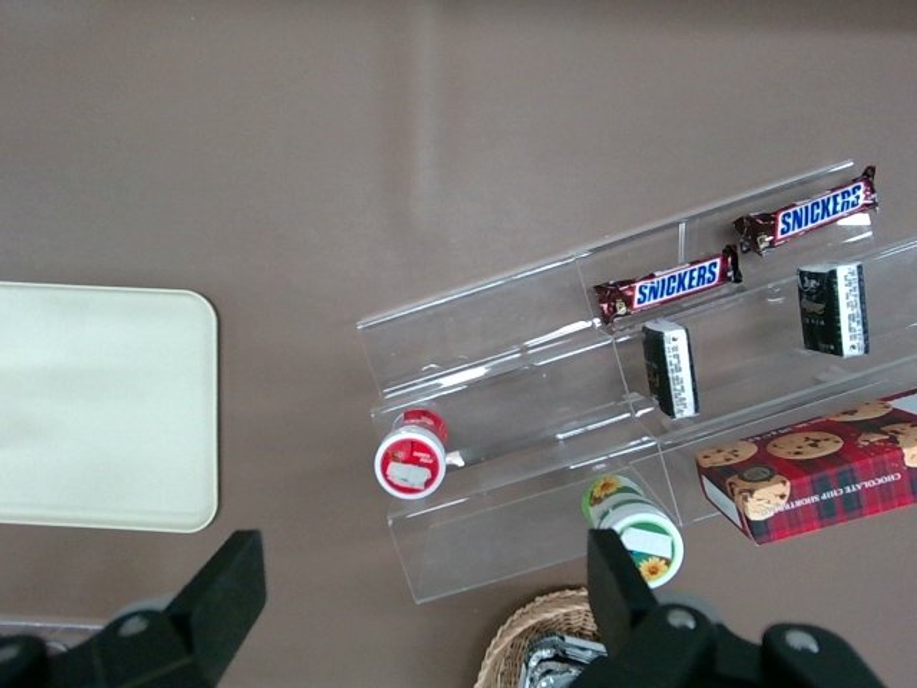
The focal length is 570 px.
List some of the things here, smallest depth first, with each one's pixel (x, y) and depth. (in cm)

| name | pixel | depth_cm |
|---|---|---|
| white green-label jar | [655, 543] | 33.7 |
| white red-lid jar | [410, 460] | 42.0 |
| small black box | [833, 310] | 42.5 |
| small black box | [666, 344] | 43.4 |
| Snickers candy bar | [616, 298] | 50.0 |
| silver foil packet | [555, 660] | 56.6 |
| wicker basket | [568, 611] | 58.2 |
| clear plastic organizer | [538, 399] | 58.8 |

